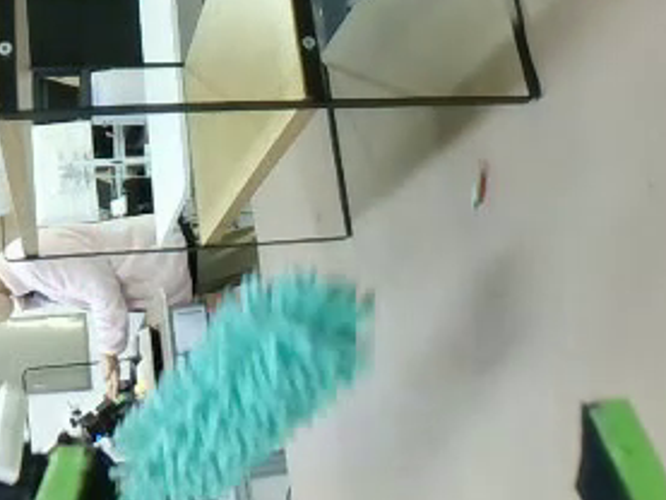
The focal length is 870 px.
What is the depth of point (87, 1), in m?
5.92
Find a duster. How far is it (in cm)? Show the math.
Location: (246, 385)
Edges: (192, 346), (288, 441)
Apparent size = √((288 − 192)² + (441 − 346)²) = 135 px
Actual size ≈ 10.1 cm
Depth = focal length × actual size / apparent size = 870 × 10.1 / 135 = 65.1 cm
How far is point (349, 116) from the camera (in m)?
0.90
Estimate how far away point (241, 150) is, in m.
0.67
